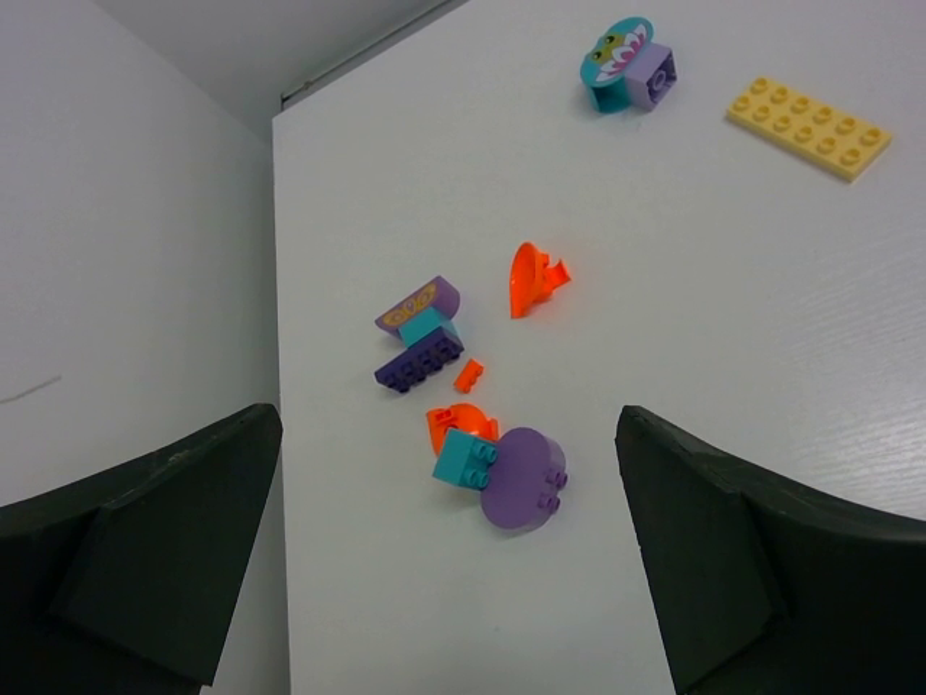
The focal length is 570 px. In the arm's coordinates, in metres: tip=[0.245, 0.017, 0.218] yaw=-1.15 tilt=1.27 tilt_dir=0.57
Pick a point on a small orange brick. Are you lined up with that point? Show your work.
Small orange brick: pixel (469, 377)
Where the gripper would land, going straight down: (628, 499)
Error right in the picture ≈ -0.106 m
Error up in the picture ≈ 0.093 m
Picture right, in the arm's axes = (cos(yaw), sin(yaw)) = (cos(-1.15), sin(-1.15)) = (0.408, -0.913)
Picture up, in the arm's axes = (-sin(yaw), cos(yaw)) = (0.913, 0.408)
Move = error right × picture right + error up × picture up = -0.106 × (0.408, -0.913) + 0.093 × (0.913, 0.408) = (0.042, 0.135) m
Target = tip + move = (0.245, 0.017) + (0.042, 0.135) = (0.287, 0.152) m
Length of the move = √(0.042² + 0.135²) = 0.141 m
Lined up (within 0.02 m)? 0.141 ≥ 0.02, so no
